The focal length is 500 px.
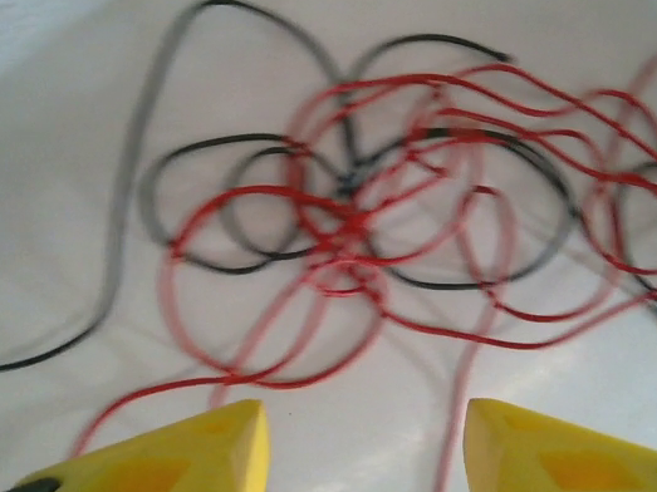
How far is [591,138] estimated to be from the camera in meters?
0.256

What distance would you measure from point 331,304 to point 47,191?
141 mm

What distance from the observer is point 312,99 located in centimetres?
24.4

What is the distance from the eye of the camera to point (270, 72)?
0.795 feet

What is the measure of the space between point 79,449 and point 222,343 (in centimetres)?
8.0

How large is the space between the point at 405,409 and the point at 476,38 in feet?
0.638

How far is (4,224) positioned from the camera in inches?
9.11

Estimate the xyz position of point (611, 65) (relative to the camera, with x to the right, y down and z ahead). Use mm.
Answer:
(154, -98, 258)

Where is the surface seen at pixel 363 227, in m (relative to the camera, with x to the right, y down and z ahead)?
(0.018, -0.009, 0.243)

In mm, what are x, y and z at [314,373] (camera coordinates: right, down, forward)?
(-6, 62, 242)

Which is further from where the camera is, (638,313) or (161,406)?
(638,313)

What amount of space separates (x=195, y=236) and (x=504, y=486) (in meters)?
0.196

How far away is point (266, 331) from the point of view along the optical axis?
0.788 ft

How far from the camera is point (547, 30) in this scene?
0.255 metres

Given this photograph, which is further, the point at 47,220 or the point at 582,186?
the point at 582,186

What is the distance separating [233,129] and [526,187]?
15.2cm

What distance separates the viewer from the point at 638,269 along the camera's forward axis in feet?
0.823

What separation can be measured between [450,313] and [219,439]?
0.619ft

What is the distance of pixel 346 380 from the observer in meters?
0.243

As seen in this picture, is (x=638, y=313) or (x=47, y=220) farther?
(x=638, y=313)

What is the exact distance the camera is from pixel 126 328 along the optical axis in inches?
9.25
